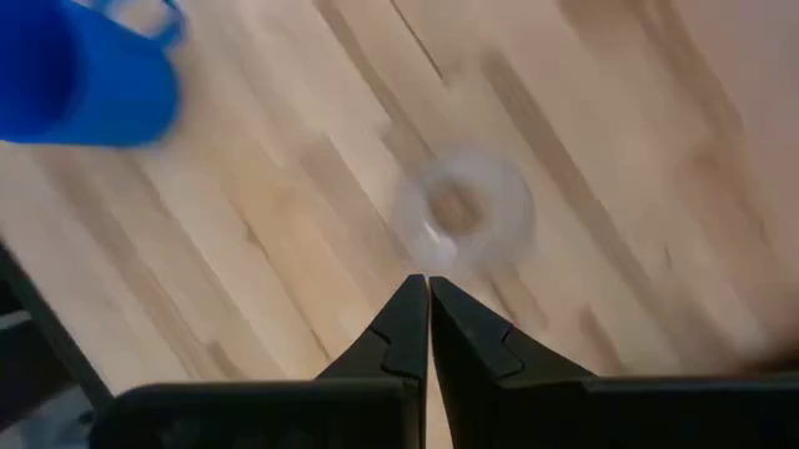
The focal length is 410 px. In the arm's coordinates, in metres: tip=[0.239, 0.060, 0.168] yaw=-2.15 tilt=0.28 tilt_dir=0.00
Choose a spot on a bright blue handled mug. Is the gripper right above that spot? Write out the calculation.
Bright blue handled mug: at (90, 94)
Going straight down, the gripper lands at: (451, 219)
Error right in the image ≈ -0.191 m
Error up in the image ≈ 0.073 m
Image right, in the arm's axes = (cos(yaw), sin(yaw)) = (cos(-2.15), sin(-2.15)) = (-0.547, -0.837)
Image up, in the arm's axes = (-sin(yaw), cos(yaw)) = (0.837, -0.547)
Move = error right × image right + error up × image up = -0.191 × (-0.547, -0.837) + 0.073 × (0.837, -0.547) = (0.166, 0.120) m
New position = tip + move = (0.239, 0.060) + (0.166, 0.120) = (0.405, 0.180) m
Length of the move = √(0.166² + 0.120²) = 0.205 m
Lined up (within 0.02 m)? 0.205 ≥ 0.02, so no
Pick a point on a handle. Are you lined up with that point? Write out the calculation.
Handle: at (167, 36)
Going straight down, the gripper lands at: (451, 219)
Error right in the image ≈ -0.202 m
Error up in the image ≈ 0.127 m
Image right, in the arm's axes = (cos(yaw), sin(yaw)) = (cos(-2.15), sin(-2.15)) = (-0.547, -0.837)
Image up, in the arm's axes = (-sin(yaw), cos(yaw)) = (0.837, -0.547)
Move = error right × image right + error up × image up = -0.202 × (-0.547, -0.837) + 0.127 × (0.837, -0.547) = (0.217, 0.100) m
New position = tip + move = (0.239, 0.060) + (0.217, 0.100) = (0.456, 0.160) m
Length of the move = √(0.217² + 0.100²) = 0.239 m
Lined up (within 0.02 m)? 0.239 ≥ 0.02, so no
